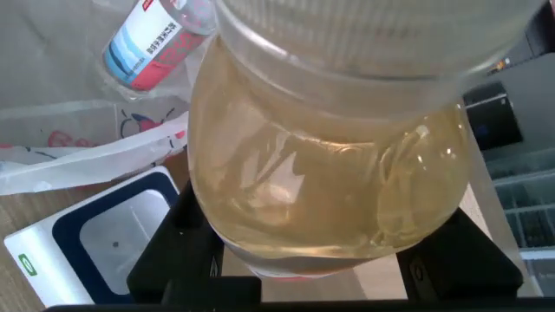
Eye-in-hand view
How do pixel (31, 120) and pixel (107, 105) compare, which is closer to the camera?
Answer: pixel (31, 120)
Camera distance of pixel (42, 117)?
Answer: 25.6 centimeters
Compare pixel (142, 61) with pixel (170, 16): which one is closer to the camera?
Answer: pixel (170, 16)
